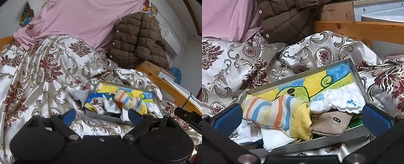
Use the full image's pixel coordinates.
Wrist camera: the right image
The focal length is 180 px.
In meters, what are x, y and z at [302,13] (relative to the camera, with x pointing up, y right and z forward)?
(0.276, -0.004, 0.707)

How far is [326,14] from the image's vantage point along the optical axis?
2.187 feet

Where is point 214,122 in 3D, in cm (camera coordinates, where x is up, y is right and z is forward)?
(-2.4, -5.0, 9.5)

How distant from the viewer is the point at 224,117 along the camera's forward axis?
0.106m

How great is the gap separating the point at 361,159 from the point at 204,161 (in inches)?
2.17

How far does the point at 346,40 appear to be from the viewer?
0.529 meters

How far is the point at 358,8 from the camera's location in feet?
1.739

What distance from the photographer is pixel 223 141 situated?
0.070m

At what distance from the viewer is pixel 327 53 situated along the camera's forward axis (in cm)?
54.3

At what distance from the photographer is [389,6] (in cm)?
56.5

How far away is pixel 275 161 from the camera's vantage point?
0.198ft

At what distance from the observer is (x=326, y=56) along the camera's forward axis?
0.541 metres

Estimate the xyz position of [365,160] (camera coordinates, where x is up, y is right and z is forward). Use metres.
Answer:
(-0.029, 0.022, 0.060)
